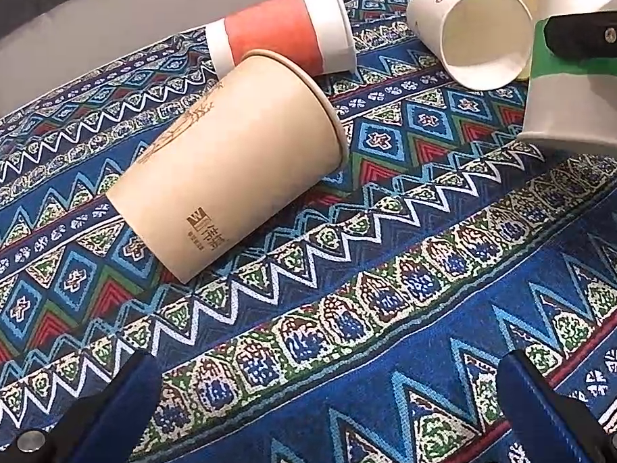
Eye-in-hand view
Operator: Reading the picture like a line of English text, which of the plain white cup at [480, 30] or the tan cup at [261, 137] would you reach last?
Robot: the plain white cup
Operator: Printed on a clear overhead transparency and flipped over, which side of the plain white cup at [480, 30] would the tan cup at [261, 137] show up on, right or left?
Robot: right
Operator: If this scene were split into depth-ordered layers for compositing, would the layer for the plain white cup at [480, 30] sit below the layer for the tan cup at [261, 137]?
Robot: yes
